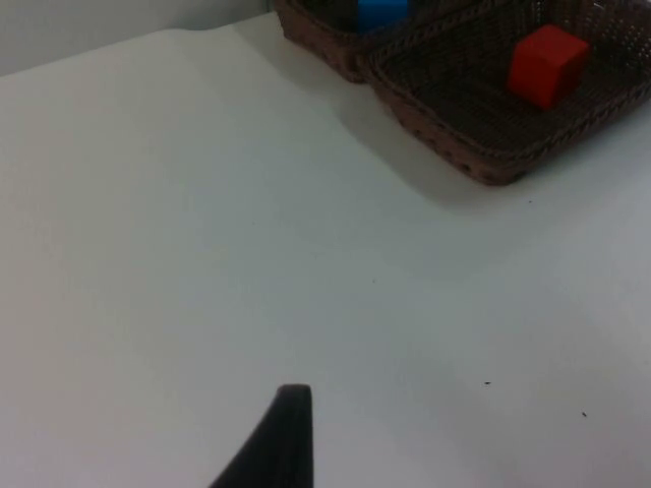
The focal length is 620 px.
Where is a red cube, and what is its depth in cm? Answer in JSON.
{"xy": [547, 64], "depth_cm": 56.1}
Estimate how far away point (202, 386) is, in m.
0.434
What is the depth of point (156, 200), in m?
0.550
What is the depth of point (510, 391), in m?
0.425
